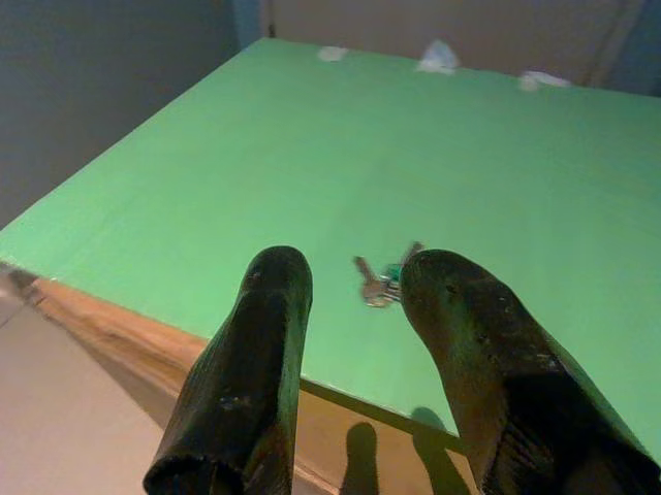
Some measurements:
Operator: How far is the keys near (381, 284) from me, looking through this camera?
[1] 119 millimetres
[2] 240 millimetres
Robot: [2] 240 millimetres
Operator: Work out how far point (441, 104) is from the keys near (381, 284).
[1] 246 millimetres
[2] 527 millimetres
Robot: [1] 246 millimetres
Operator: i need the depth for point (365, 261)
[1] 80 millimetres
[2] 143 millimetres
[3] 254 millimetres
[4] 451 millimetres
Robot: [3] 254 millimetres
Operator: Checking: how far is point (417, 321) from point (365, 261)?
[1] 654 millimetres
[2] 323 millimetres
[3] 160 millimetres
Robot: [3] 160 millimetres
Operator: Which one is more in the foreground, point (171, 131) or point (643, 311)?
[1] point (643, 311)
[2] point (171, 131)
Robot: [1] point (643, 311)
